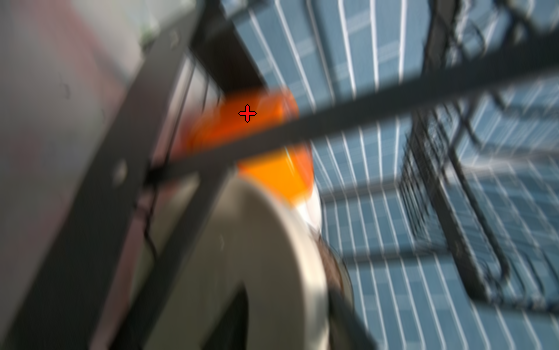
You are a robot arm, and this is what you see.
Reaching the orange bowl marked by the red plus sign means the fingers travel 3.0 centimeters to the left, 6.2 centimeters up and 10.6 centimeters forward.
